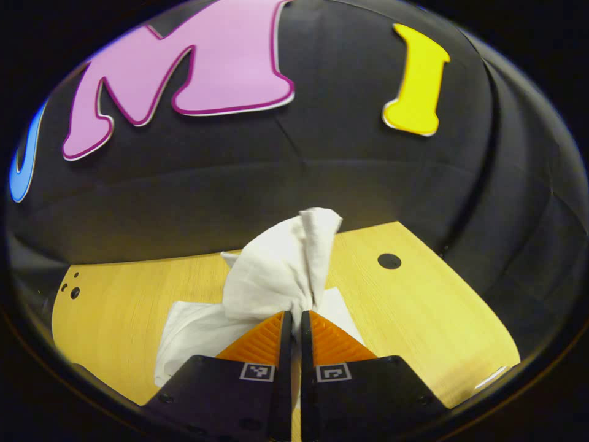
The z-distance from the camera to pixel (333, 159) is 27.1 cm.
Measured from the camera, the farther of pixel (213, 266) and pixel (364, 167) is pixel (213, 266).
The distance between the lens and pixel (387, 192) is 35.2 cm.
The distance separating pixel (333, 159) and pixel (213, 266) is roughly 31.6 cm.
